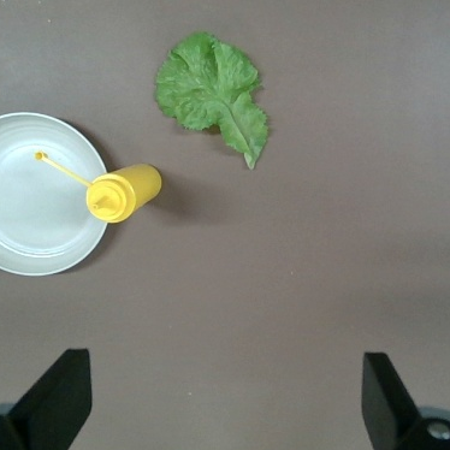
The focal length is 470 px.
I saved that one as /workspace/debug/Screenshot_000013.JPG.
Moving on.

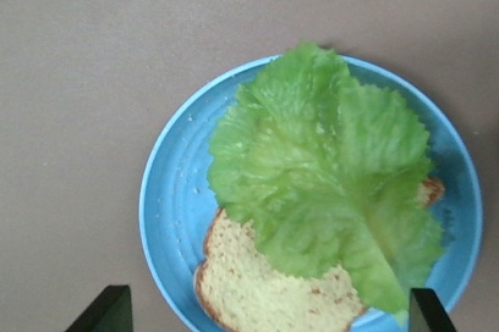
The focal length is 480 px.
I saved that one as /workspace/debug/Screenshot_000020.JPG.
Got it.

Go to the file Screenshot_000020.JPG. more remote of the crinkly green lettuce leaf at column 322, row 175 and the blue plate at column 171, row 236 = The blue plate
